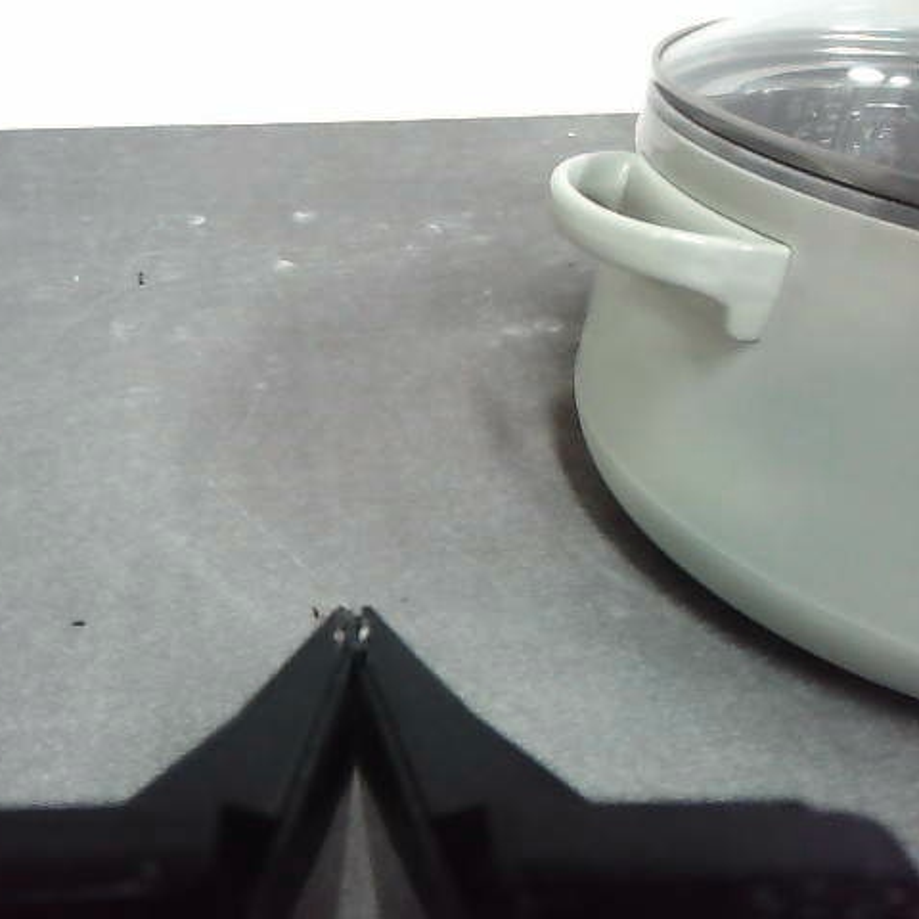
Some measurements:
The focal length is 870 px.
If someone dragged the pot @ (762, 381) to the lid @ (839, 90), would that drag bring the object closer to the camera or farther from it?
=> farther
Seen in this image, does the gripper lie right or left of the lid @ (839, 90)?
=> left
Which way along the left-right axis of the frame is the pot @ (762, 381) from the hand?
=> right
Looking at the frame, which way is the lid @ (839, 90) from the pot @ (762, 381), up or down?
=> up
